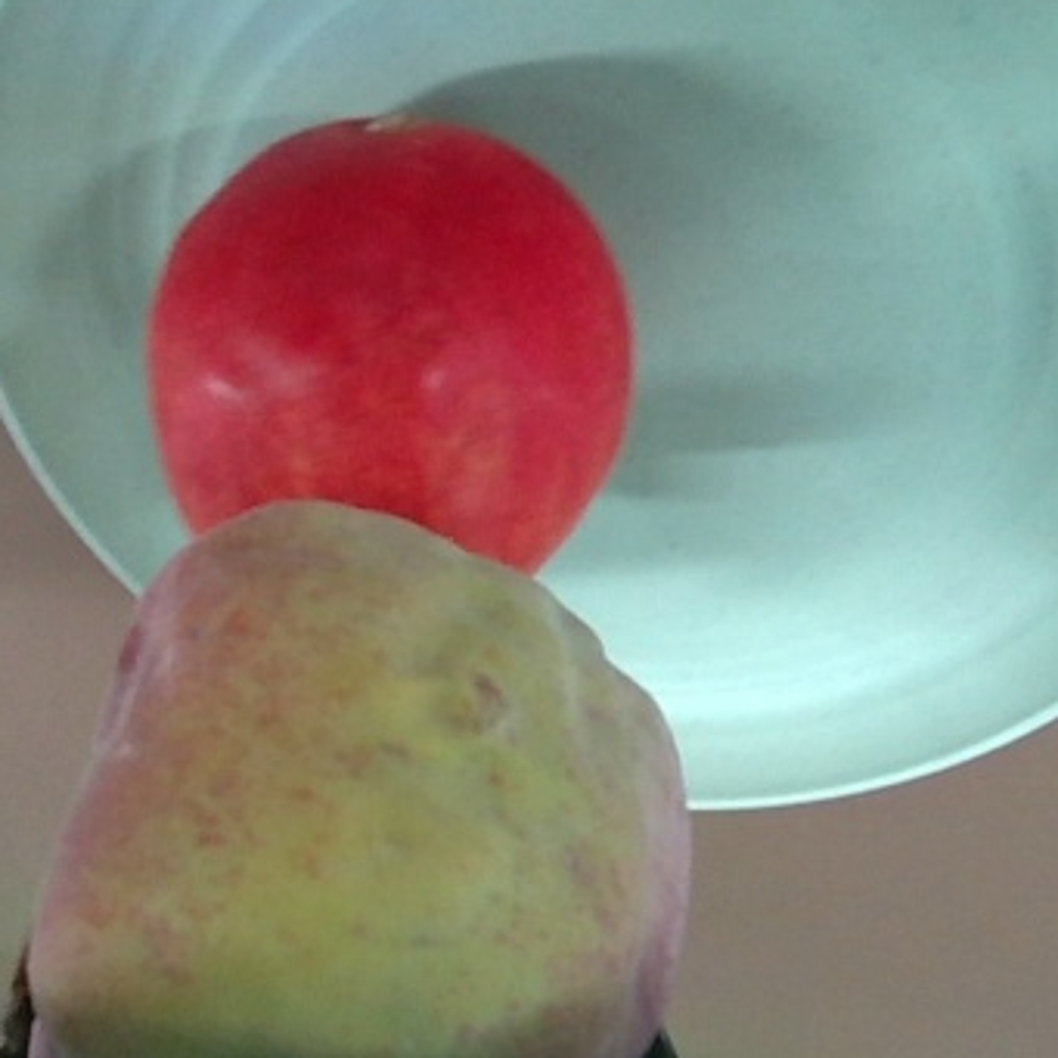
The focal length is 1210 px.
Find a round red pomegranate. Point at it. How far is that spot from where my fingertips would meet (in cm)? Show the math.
Where the fingertips would meet: at (344, 1028), depth ≈ 16.4 cm
Round red pomegranate: at (392, 321), depth ≈ 16.8 cm
Forward = object depth - fingertip depth = 16.8 - 16.4 = 0.4 cm
Right of the fingertips ≈ 0.6 cm
Down from the fingertips ≈ -9.8 cm
Distance = √(forward² + right² + down²) = √(0.4² + 0.6² + (-9.8)²) = 9.8 cm
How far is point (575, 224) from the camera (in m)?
0.185
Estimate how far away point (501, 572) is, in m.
0.126
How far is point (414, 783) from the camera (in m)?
0.103
